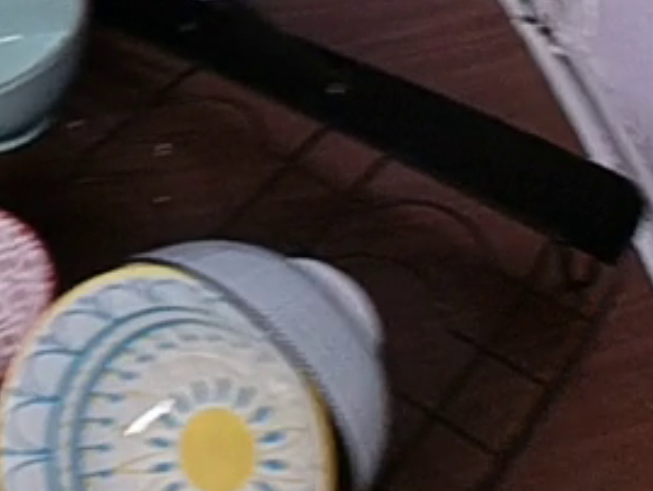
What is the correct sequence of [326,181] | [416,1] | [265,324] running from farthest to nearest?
[416,1]
[326,181]
[265,324]

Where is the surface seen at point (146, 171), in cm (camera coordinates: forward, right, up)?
(41.3, -9.2, 3.7)

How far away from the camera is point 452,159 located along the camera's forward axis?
354mm

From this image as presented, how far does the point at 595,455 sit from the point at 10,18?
1.148ft

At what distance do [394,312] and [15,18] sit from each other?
24.3 cm

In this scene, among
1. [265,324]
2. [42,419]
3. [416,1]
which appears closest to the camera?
[265,324]

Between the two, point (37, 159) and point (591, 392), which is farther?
point (37, 159)

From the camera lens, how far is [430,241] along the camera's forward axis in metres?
0.380

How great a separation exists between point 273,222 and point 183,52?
0.117m

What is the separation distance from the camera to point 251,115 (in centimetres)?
42.8

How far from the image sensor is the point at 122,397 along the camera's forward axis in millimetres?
280

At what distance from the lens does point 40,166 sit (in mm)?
418

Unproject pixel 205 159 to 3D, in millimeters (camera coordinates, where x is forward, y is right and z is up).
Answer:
(414, -62, 44)

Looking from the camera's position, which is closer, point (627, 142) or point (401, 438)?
point (401, 438)

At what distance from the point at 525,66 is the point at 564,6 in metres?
0.098

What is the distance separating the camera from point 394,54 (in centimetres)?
47.4

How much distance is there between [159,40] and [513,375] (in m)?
0.263

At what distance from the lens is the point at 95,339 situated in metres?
0.266

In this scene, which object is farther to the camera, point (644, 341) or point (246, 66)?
point (246, 66)

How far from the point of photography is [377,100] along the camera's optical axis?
1.198 ft

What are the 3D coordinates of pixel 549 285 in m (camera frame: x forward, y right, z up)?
(0.365, 0.101, -0.020)

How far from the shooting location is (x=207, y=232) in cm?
38.9

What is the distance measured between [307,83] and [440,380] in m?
0.153
